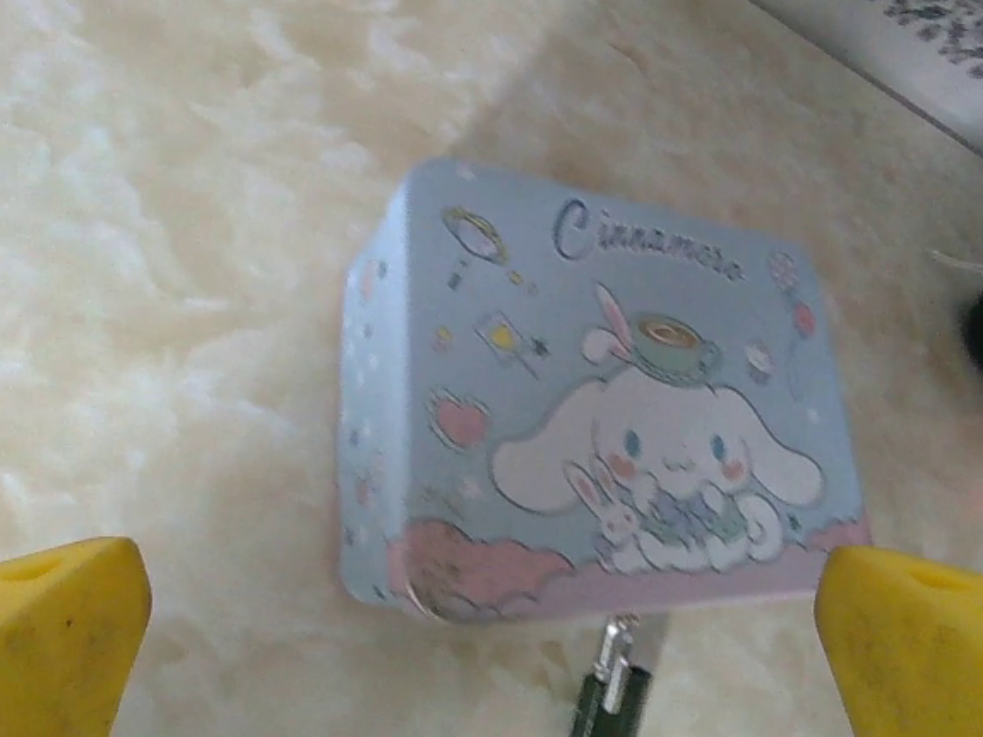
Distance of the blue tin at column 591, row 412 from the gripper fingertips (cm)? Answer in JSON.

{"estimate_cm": 10.9}

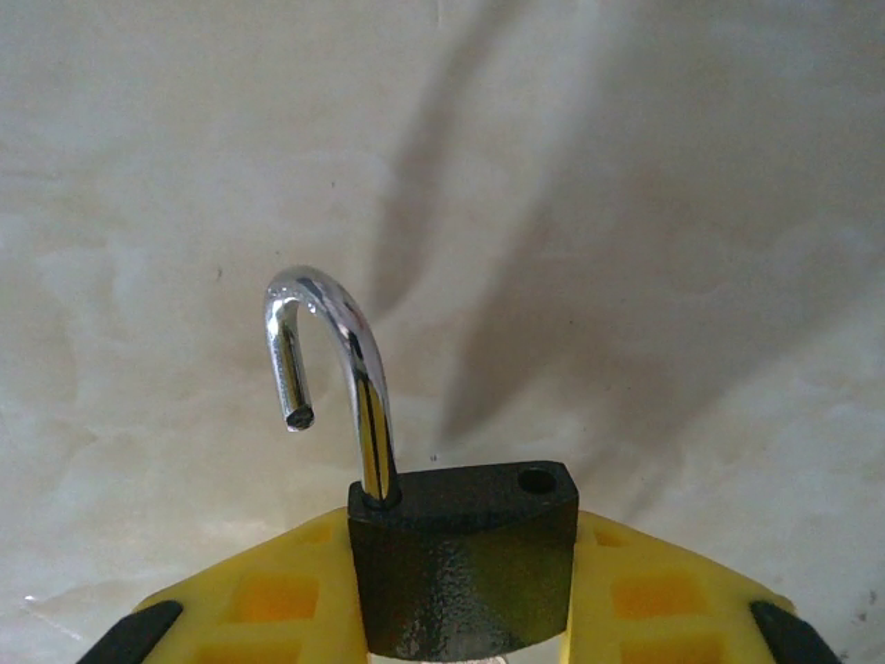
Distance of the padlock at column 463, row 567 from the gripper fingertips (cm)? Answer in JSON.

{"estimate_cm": 2.4}

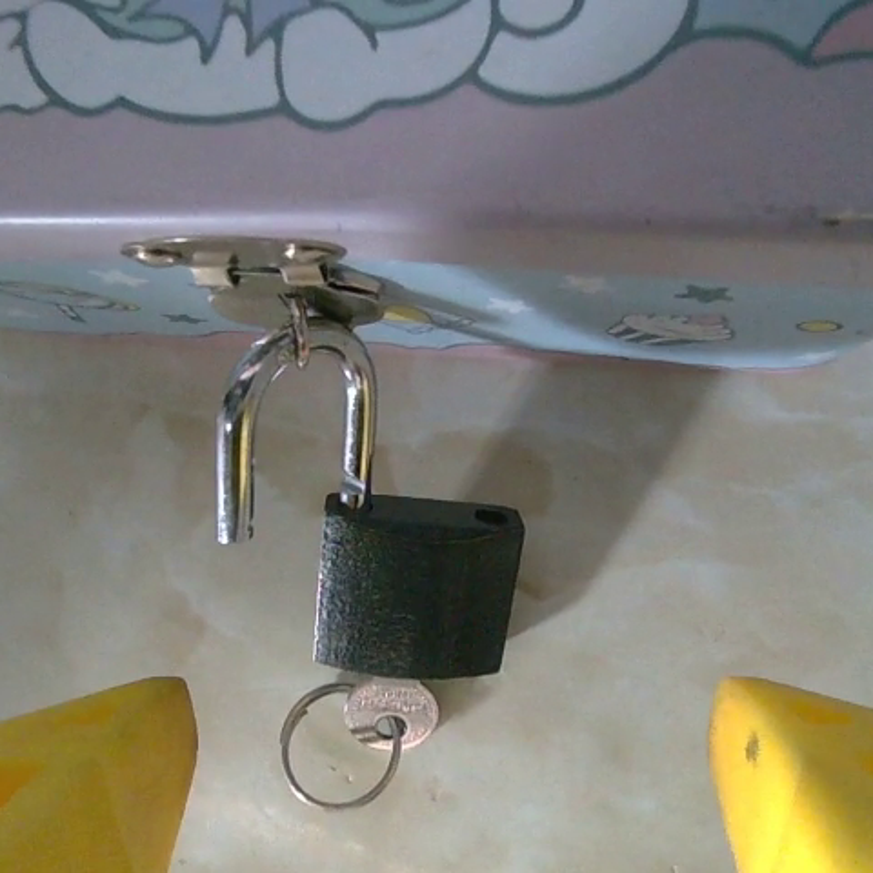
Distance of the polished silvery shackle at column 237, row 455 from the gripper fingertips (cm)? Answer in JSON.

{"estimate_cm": 4.4}

